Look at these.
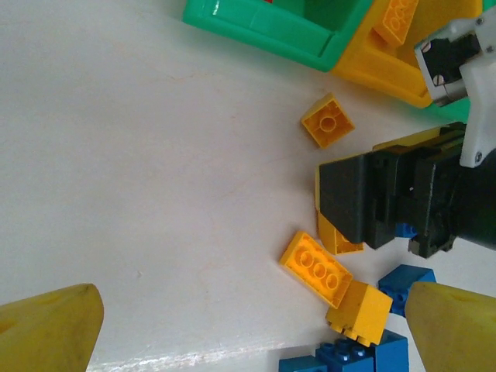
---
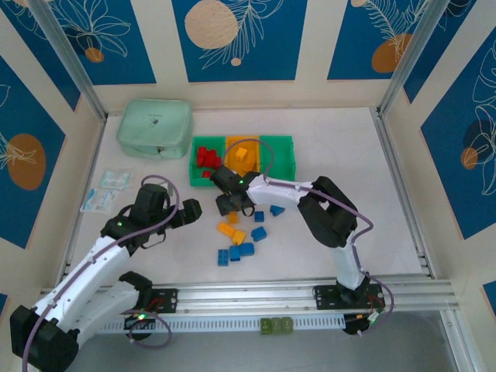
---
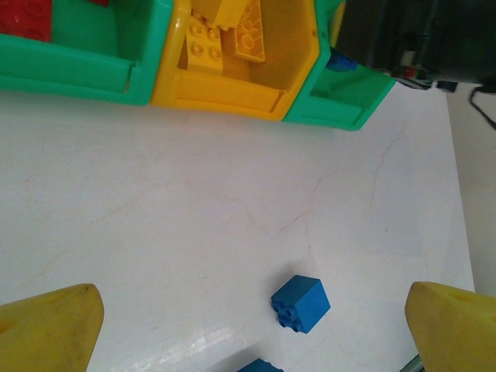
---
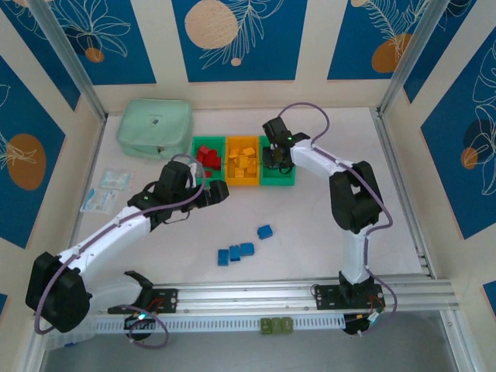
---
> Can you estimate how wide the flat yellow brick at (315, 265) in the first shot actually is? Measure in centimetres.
3.2 centimeters
